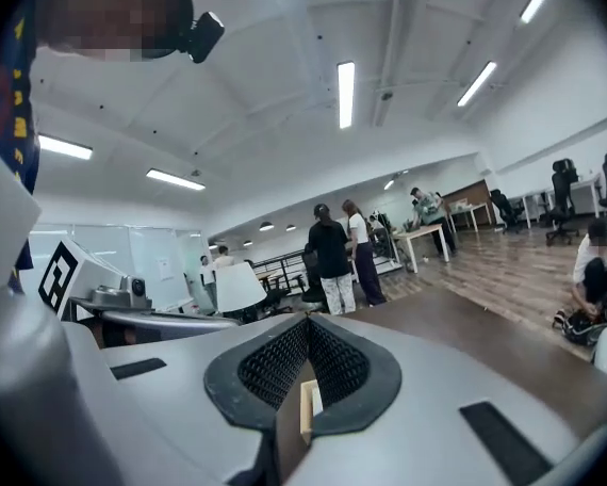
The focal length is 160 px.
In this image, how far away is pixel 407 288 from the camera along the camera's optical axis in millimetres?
2173

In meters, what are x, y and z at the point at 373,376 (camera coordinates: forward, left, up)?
(0.051, -0.027, -0.054)

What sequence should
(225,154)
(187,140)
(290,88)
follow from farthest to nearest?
(225,154) > (187,140) > (290,88)

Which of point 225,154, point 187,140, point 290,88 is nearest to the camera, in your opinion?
point 290,88

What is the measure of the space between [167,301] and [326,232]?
10.731ft

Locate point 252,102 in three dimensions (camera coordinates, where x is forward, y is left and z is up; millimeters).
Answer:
(2096, 868, 2331)

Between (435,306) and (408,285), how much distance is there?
2176 millimetres

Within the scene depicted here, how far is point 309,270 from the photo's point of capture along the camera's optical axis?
2.427 m

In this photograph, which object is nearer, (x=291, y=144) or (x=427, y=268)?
(x=427, y=268)

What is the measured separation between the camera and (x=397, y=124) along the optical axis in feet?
9.585

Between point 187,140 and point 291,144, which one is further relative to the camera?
point 291,144

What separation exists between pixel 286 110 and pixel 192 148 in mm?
2043

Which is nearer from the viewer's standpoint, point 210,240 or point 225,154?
point 225,154

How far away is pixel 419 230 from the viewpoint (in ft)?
8.843

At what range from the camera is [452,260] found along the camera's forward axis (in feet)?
7.558

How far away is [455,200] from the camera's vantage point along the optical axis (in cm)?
370.7

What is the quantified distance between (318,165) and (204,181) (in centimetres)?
289.6

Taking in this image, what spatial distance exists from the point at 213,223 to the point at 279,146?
2.646 m

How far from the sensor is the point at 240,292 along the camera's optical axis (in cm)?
59.2

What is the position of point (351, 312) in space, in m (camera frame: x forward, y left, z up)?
(0.698, -0.221, -0.324)

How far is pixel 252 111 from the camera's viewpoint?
2.272 m

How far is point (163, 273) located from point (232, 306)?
130.23 inches

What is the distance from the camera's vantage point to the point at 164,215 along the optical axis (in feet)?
9.760
